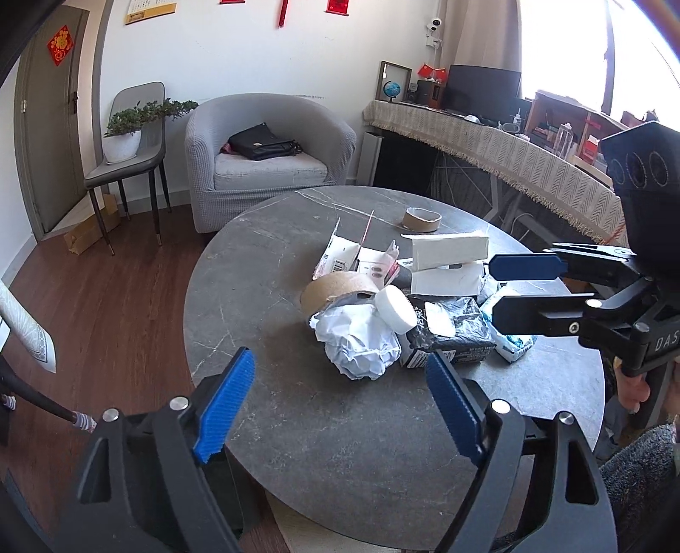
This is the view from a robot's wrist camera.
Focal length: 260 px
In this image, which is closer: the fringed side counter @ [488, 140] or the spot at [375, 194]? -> spot at [375, 194]
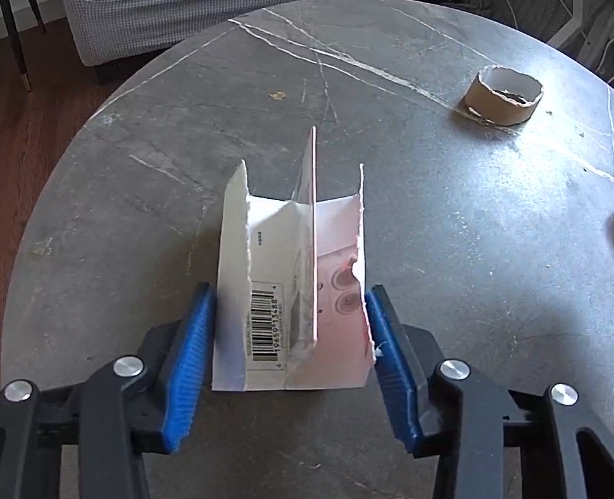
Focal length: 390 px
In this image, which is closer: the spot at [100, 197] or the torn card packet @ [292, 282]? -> torn card packet @ [292, 282]
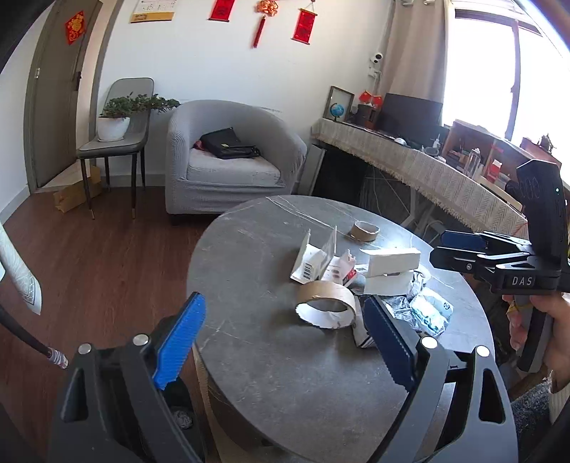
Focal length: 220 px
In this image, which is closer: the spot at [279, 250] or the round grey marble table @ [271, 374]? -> round grey marble table @ [271, 374]
